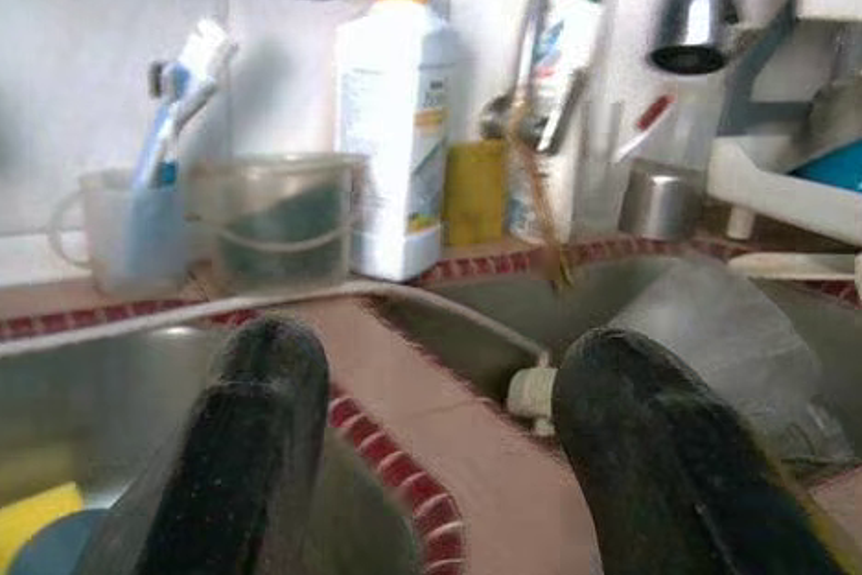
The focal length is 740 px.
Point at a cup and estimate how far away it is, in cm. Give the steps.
Location: (135, 225)
Edge pixels: (48, 232), (188, 232)
Apparent size = 188 − 48 = 140 px
True size ≈ 10.3 cm
Depth = focal length × true size ÷ apparent size = 740 × 10.3 ÷ 140 = 54.4 cm
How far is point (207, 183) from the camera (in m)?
0.492
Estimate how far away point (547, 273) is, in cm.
67.6
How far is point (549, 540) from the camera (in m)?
0.307
